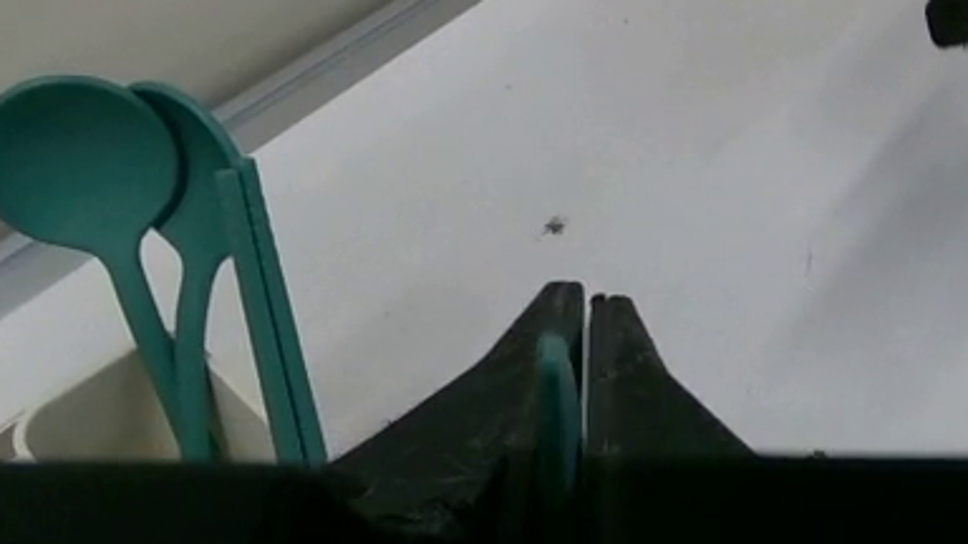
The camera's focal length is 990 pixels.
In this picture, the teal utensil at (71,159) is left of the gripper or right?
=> Left
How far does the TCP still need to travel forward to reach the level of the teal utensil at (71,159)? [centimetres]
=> Approx. 6.2cm
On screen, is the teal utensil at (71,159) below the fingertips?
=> No
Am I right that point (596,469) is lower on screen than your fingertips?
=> Yes
